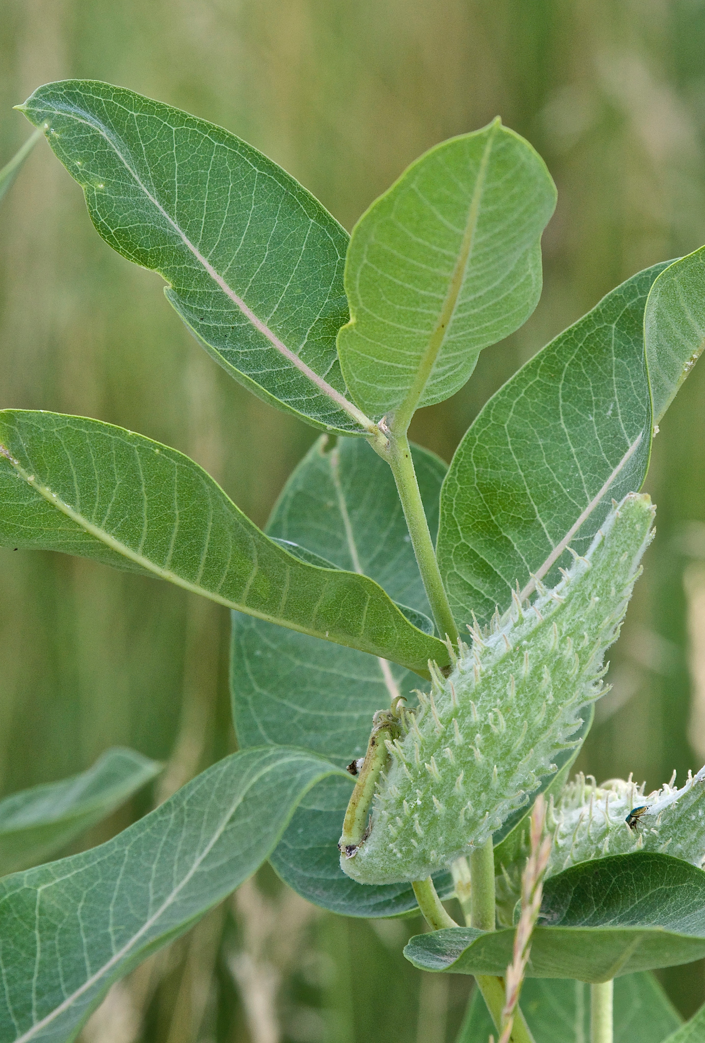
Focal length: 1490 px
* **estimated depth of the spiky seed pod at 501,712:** 11.1 inches
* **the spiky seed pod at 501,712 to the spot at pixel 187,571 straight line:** 2.7 inches
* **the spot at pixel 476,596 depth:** 13.2 inches
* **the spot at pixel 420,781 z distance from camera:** 11.4 inches
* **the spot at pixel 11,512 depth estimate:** 11.4 inches
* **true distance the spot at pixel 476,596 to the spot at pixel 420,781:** 2.4 inches
